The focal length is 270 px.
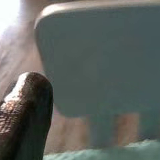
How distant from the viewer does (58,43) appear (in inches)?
15.00

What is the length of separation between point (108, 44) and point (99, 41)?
1.5 centimetres

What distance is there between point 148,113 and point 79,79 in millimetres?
154

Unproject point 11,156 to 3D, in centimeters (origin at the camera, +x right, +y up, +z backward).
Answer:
(-1.5, -1.8, -6.3)

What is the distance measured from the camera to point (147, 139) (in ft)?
1.683

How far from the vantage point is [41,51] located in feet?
1.272

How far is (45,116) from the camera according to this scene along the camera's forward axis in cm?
9.6

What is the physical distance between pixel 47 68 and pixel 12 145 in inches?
13.43

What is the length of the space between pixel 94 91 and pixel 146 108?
0.104 m

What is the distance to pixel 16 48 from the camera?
51.69 inches

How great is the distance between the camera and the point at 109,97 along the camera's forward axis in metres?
0.445

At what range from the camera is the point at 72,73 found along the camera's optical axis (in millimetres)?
411

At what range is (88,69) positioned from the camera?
1.345 ft

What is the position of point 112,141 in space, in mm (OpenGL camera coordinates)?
(62, -115, -505)

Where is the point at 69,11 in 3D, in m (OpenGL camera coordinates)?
(-0.014, 0.091, -0.359)

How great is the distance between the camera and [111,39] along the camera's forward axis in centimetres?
38.4
